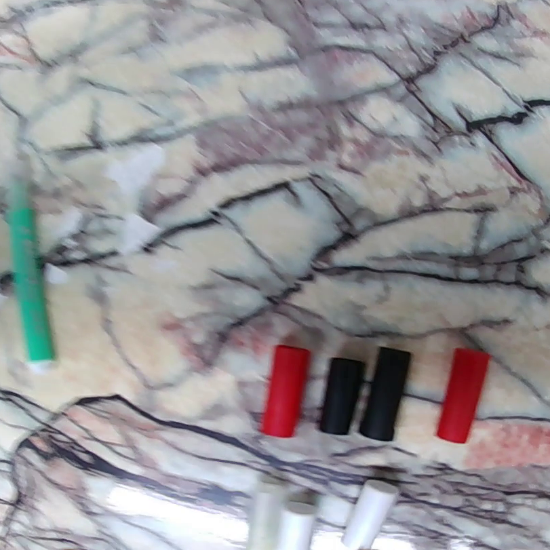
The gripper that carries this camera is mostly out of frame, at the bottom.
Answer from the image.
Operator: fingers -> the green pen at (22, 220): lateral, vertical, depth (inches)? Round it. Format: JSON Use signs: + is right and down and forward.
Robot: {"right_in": -5, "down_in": -1, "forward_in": 7}
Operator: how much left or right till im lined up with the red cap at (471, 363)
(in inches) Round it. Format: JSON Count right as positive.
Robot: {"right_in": 4}
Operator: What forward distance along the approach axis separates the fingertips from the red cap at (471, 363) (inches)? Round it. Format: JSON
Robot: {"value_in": 3}
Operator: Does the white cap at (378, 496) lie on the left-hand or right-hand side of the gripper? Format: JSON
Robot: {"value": "right"}
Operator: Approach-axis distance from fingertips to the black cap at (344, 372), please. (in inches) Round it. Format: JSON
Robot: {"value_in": 4}
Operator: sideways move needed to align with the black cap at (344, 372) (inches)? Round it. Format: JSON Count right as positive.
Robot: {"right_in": 2}
